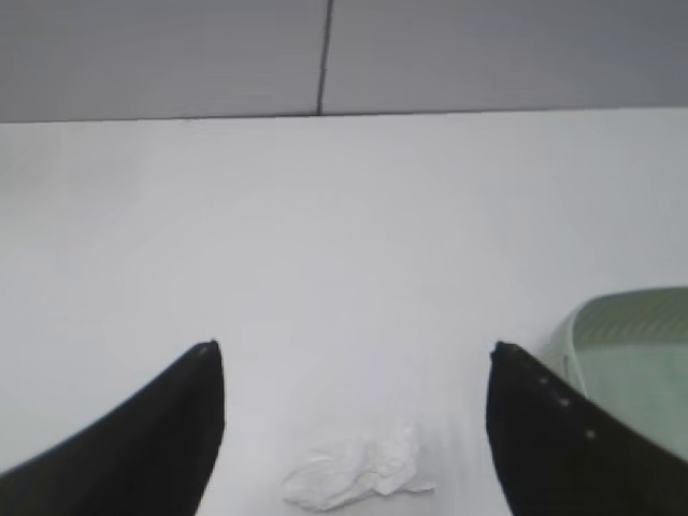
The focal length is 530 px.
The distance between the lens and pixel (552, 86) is 0.514 m.
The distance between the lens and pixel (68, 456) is 0.074 m.
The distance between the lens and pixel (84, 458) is 0.074 m.
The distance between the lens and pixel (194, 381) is 0.099 m.
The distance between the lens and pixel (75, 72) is 0.436 m.
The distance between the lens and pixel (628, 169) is 0.515 m.
